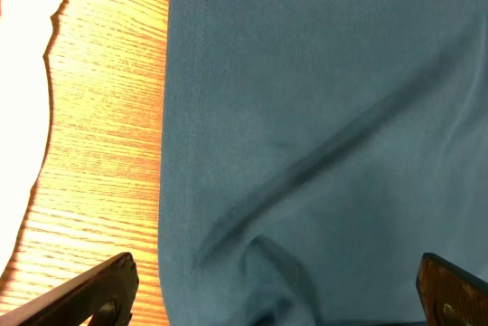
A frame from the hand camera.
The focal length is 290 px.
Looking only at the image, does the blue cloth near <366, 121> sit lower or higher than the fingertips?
higher
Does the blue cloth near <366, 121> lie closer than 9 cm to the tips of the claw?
no
